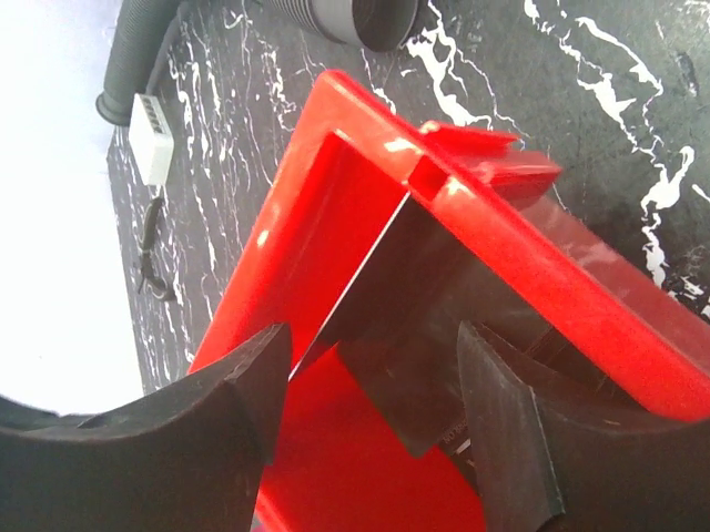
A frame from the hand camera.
The spot at pixel [535, 154] is how far from the camera? A rough figure will do.
0.15m.

What depth does the camera see the spot at pixel [247, 220] at? A rough figure will do.
0.41m.

Is the spot at pixel [47, 220] less than 0.5m out from the lens?
No.

